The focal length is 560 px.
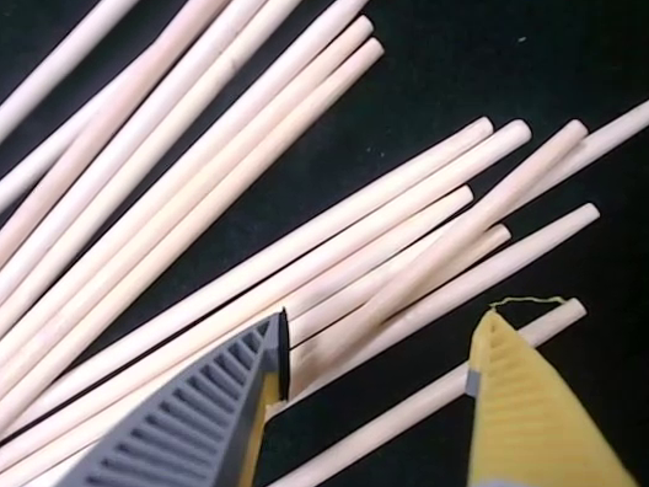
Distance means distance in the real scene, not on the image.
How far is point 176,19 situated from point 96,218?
5.3 centimetres

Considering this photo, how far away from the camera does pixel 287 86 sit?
0.134 meters

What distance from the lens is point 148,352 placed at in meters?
0.143

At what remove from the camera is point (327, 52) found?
133mm

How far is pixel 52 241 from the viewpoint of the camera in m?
0.142

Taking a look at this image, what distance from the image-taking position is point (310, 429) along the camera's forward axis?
0.137 meters

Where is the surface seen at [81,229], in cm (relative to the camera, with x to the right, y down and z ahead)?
(-6.1, -0.4, 14.0)

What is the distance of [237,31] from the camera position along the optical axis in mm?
134

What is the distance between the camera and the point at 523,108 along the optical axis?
13.0 centimetres

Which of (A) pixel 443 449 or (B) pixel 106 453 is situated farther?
(A) pixel 443 449

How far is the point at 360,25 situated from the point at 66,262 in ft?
0.306

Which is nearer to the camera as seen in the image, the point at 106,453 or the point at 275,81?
the point at 106,453

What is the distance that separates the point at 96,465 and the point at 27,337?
0.076 metres

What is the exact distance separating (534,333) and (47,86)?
13.2 cm

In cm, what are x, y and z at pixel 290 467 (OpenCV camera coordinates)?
(-0.8, 5.5, 13.8)

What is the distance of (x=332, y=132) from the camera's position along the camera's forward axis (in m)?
0.134

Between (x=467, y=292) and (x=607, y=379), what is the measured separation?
38 mm

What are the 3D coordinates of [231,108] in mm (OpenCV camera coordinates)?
(-23, -33, 135)

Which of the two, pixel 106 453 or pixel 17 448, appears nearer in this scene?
pixel 106 453

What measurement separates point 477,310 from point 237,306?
0.058 metres

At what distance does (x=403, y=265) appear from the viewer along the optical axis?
0.437ft
